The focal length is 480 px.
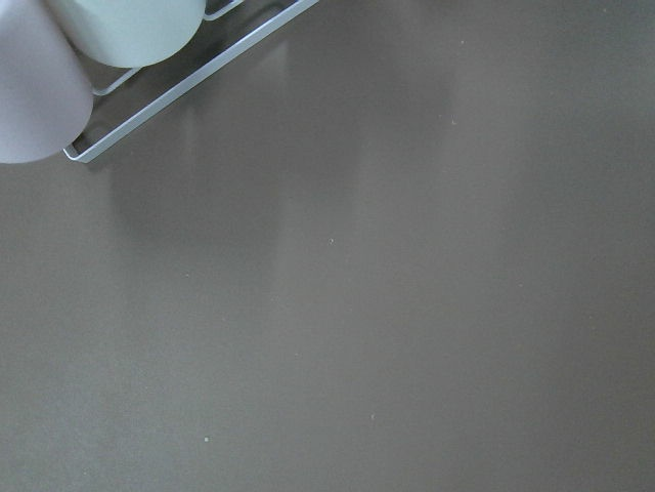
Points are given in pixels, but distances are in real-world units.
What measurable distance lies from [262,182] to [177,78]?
0.090 m

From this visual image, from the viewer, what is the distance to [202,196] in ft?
1.079

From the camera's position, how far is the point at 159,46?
23.1 cm

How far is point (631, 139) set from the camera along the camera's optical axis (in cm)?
30.7

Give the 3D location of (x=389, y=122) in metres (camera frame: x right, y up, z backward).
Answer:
(0.041, 0.084, -0.317)

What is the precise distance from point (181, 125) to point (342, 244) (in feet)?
0.450

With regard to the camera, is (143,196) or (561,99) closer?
(561,99)

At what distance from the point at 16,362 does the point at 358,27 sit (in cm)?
33.8

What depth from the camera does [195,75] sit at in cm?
31.7

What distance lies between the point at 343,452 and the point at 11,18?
0.306 m

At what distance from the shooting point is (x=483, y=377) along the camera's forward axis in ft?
1.055

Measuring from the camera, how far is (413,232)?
0.320 meters

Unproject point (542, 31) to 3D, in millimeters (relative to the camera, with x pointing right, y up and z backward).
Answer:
(139, 141, -307)

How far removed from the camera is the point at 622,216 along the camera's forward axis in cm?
31.0

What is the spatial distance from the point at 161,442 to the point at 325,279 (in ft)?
0.548

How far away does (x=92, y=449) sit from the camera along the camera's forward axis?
344 mm

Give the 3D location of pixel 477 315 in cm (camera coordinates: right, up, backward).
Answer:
(10.0, -4.4, -32.0)

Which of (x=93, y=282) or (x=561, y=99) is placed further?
(x=93, y=282)

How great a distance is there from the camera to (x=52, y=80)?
222 mm

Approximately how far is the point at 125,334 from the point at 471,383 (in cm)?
24.3
